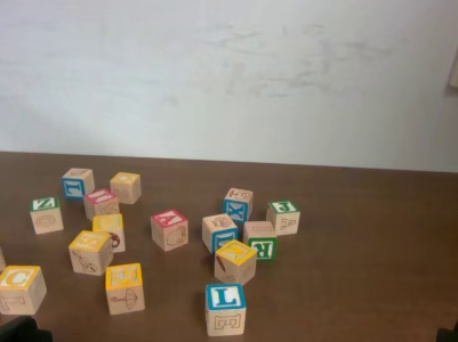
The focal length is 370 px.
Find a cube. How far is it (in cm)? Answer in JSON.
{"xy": [224, 295], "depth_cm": 30.8}
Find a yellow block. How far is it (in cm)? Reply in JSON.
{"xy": [123, 277], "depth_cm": 32.4}
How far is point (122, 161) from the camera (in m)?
0.626
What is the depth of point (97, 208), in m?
0.440
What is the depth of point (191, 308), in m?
0.338
